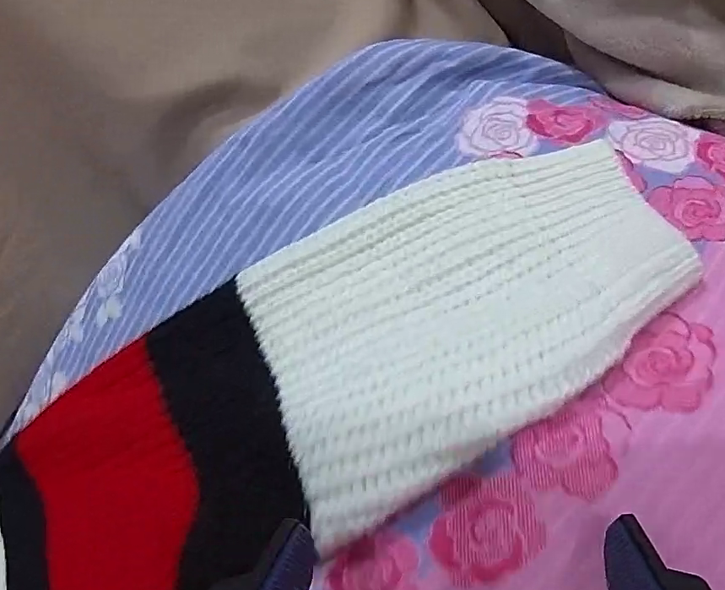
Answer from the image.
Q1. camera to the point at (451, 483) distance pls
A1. approximately 13.0 cm

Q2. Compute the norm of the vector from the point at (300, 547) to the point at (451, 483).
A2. approximately 4.7 cm

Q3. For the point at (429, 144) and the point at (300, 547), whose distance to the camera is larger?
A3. the point at (429, 144)

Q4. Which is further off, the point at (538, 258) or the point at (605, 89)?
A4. the point at (605, 89)

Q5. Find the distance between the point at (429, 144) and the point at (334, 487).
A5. approximately 15.0 cm

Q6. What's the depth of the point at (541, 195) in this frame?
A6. approximately 16.5 cm

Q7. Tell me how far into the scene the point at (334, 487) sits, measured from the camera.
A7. approximately 13.3 cm

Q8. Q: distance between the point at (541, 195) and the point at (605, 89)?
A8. approximately 10.2 cm

